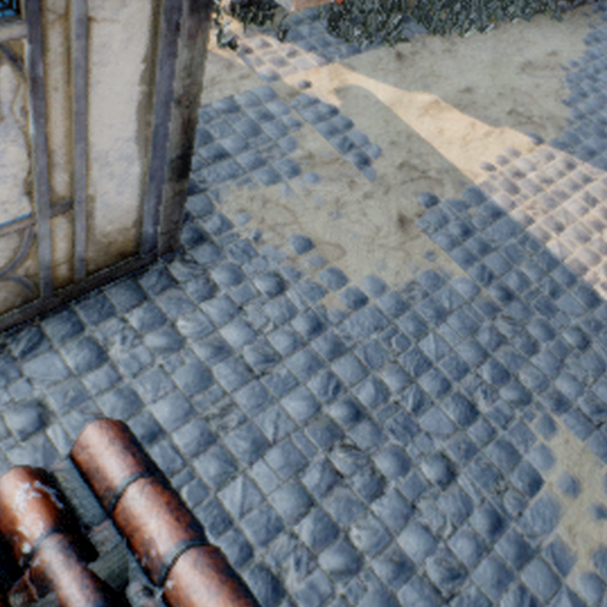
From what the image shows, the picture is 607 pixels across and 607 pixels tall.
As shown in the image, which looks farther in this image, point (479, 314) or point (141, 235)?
point (479, 314)

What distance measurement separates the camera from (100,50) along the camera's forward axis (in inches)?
161

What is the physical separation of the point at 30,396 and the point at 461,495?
10.00ft

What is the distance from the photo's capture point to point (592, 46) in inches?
386

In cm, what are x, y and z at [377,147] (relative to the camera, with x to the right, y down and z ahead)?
(81, -167, 745)

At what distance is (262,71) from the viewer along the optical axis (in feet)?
25.6

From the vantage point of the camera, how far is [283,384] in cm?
564

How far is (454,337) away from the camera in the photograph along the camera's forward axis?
6.20 m

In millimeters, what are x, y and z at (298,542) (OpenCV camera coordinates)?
(16, 1497, 5009)

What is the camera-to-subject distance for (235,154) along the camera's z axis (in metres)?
6.96

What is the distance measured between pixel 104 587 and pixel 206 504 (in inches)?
138

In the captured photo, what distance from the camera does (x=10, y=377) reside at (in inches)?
209

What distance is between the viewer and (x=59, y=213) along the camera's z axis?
4889 millimetres

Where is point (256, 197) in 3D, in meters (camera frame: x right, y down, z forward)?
(-0.40, -1.01, 6.69)

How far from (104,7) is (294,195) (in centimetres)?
314

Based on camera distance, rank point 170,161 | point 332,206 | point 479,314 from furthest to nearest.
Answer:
point 332,206 → point 479,314 → point 170,161

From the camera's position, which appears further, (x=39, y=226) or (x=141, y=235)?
(x=141, y=235)

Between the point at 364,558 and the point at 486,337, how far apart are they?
2.19 meters

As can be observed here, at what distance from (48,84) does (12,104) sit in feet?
0.69

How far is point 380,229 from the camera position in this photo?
22.2 feet

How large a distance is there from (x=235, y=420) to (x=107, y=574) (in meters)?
3.77

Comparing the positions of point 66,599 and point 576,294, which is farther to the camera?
point 576,294

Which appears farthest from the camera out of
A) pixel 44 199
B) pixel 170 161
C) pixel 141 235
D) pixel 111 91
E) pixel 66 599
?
pixel 141 235
